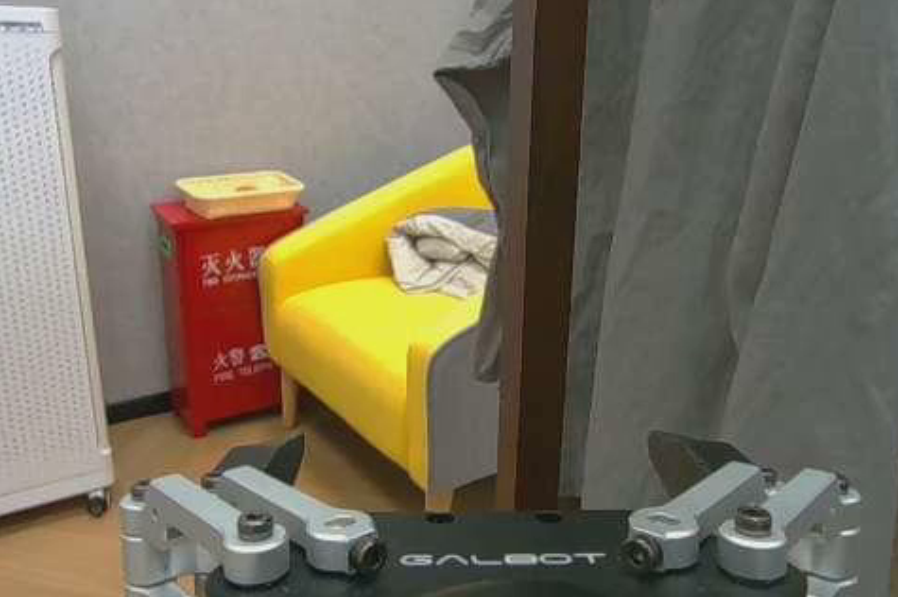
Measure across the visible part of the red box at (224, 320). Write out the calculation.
Real size: about 53.4 cm
Edges: (222, 421), (228, 219)
Apparent size = sqrt((228 - 222)^2 + (421 - 219)^2) = 202 px
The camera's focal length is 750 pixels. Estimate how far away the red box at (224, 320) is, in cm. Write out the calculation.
Distance = focal length * real size / apparent size = 750 * 53.4 / 202 = 198.3 cm
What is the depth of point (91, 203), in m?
1.826
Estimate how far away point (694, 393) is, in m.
0.383
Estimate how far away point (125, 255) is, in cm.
191.1
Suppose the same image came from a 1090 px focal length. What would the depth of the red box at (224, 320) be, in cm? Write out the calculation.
Distance = focal length * real size / apparent size = 1090 * 53.4 / 202 = 288.1 cm
